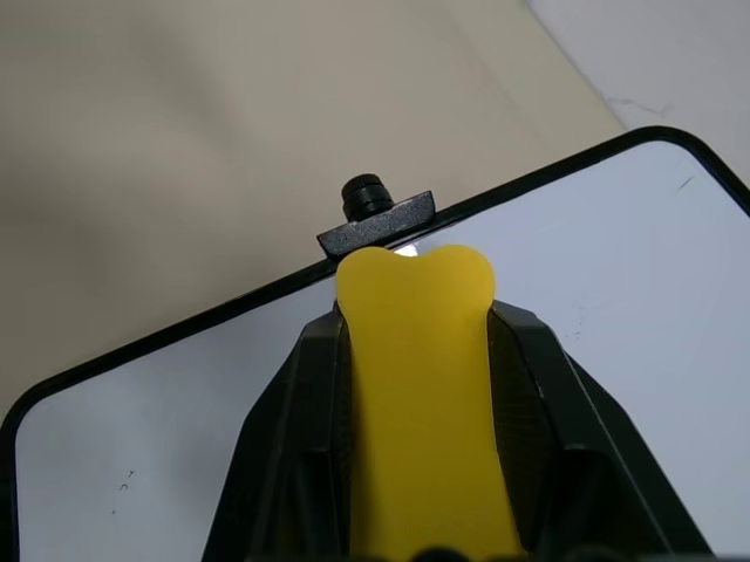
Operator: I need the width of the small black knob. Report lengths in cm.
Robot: It measures about 1.2 centimetres.
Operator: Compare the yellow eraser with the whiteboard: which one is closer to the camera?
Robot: The yellow eraser.
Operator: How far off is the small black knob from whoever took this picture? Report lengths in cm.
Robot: Looks like 12.0 centimetres.
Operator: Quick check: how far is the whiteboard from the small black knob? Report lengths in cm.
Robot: Around 7.6 centimetres, point to point.
